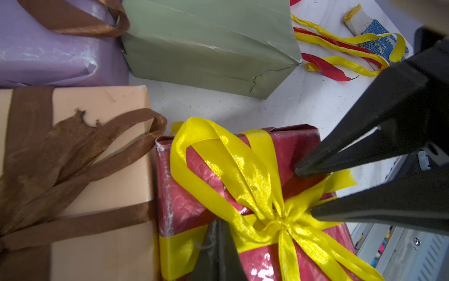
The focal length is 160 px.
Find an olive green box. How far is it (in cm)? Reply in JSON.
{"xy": [219, 45], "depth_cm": 14.3}
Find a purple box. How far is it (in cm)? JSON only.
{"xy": [42, 57], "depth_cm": 9.3}
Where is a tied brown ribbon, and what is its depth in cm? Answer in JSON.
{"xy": [50, 154], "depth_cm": 8.7}
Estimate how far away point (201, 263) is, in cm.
6.5
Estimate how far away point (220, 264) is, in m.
0.064
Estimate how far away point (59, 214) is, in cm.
8.6
